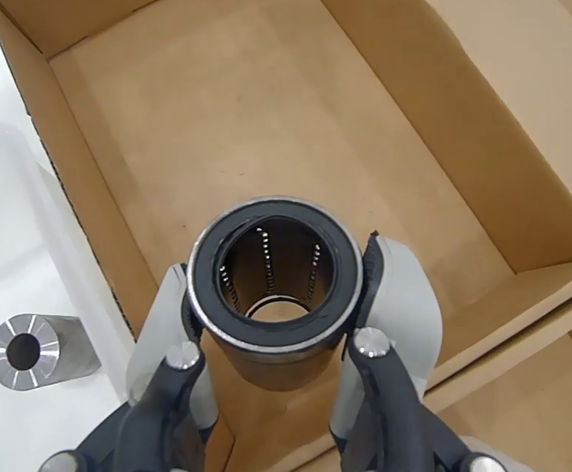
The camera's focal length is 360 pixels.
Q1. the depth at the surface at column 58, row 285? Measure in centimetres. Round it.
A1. About 22 centimeters.

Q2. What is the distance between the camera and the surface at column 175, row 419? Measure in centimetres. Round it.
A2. I'd estimate 7 centimeters.

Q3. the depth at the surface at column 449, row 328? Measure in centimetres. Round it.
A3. Its depth is about 19 centimeters.

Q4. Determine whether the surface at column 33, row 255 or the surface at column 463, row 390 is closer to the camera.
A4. That's the surface at column 463, row 390.

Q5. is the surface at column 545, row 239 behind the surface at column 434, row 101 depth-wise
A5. no

